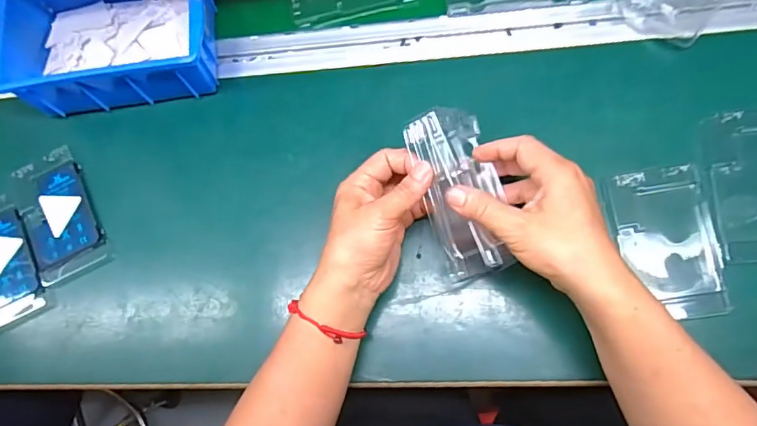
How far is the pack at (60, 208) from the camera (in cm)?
48.6
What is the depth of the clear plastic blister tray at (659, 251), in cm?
41.2
